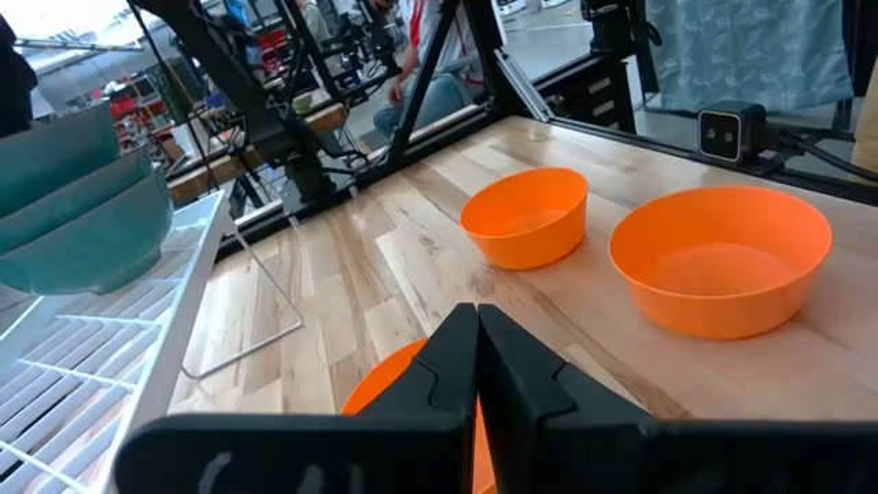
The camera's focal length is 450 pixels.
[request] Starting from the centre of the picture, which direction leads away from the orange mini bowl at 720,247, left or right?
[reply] left
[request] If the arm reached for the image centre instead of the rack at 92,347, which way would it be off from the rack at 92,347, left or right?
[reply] right
